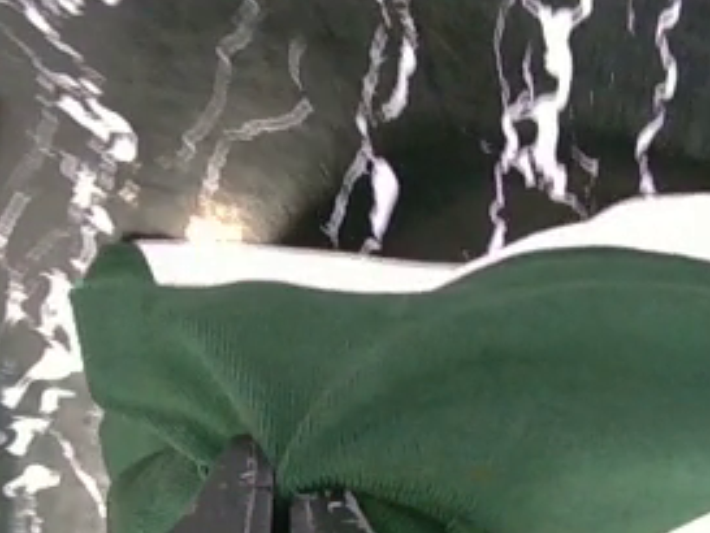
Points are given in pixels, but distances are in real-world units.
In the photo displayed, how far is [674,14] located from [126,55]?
7.61 inches

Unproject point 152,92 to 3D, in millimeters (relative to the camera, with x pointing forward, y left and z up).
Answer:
(373, 75, 64)

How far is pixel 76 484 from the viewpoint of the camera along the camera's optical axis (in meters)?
0.394

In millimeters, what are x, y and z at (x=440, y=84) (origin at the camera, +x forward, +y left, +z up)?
(365, -30, 64)

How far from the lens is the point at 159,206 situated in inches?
14.88

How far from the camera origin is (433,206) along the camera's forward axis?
0.370 metres

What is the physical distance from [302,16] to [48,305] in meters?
0.145

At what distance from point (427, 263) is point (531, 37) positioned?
0.086 m

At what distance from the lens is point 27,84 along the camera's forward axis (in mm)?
376

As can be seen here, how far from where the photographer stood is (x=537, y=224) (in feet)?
1.207

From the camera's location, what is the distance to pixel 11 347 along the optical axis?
15.33 inches

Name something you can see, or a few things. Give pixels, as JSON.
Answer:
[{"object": "green sleeve", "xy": [586, 412]}]

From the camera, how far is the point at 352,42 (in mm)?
365

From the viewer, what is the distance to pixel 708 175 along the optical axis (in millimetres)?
362

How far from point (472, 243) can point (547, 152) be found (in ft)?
0.135
